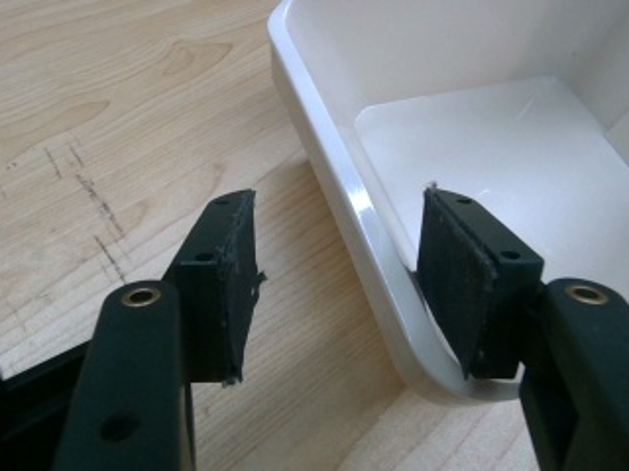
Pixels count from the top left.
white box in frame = true
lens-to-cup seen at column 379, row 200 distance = cup not visible
